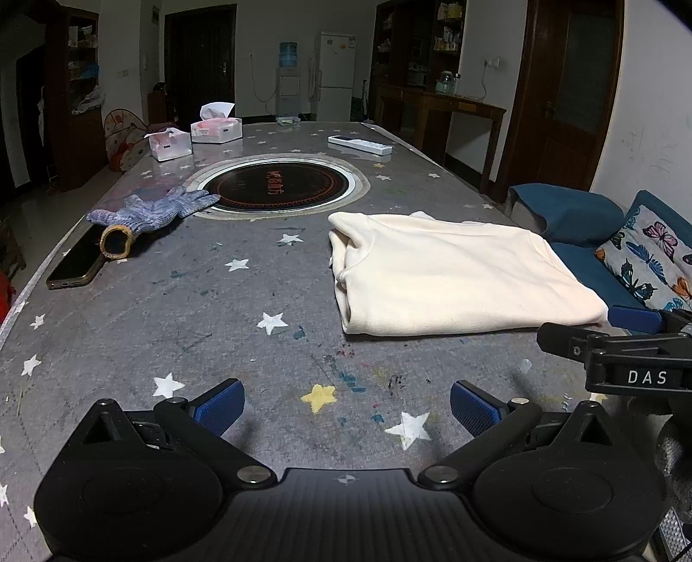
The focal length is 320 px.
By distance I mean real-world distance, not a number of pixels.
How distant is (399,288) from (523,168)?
99.07 inches

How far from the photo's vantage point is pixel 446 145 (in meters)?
2.85

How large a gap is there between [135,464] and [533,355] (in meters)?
0.28

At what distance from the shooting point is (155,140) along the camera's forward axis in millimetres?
592

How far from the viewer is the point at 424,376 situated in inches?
8.56

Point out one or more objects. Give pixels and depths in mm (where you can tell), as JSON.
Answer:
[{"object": "cream garment", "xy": [454, 276], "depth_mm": 263}, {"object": "grey star-patterned table", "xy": [216, 311], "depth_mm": 250}, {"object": "phone", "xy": [77, 264], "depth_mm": 274}, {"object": "knit glove", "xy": [147, 216]}, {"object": "white remote", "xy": [359, 145], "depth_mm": 659}, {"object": "round inset cooktop", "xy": [281, 186], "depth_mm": 480}]

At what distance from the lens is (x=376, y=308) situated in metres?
0.23

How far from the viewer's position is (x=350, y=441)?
0.18 metres

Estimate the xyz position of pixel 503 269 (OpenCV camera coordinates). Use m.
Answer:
(0.154, -0.034, 0.291)

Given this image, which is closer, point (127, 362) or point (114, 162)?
point (127, 362)

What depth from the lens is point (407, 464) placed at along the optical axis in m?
0.17

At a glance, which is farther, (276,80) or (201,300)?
(276,80)

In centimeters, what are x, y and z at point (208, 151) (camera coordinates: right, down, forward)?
(-32.6, -35.5, 63.9)

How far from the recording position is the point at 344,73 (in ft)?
11.96

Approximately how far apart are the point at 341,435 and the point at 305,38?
513.6cm

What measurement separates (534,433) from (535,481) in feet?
0.11

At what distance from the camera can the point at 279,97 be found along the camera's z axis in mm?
3933

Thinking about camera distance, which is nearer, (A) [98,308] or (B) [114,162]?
(A) [98,308]
